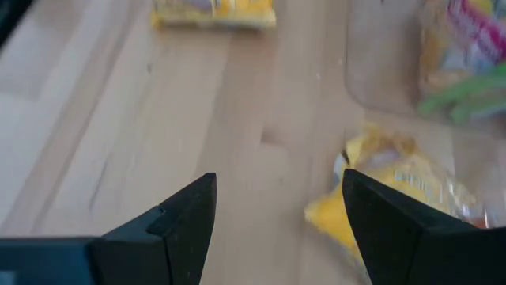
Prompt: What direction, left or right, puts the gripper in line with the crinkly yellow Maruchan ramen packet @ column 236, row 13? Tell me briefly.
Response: The answer is left.

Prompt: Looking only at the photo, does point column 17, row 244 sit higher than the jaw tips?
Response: No.

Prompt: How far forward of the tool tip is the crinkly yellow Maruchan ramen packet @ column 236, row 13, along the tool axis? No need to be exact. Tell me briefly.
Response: The crinkly yellow Maruchan ramen packet @ column 236, row 13: 0.16 m.

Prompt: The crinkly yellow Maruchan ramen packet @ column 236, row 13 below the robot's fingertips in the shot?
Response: No.

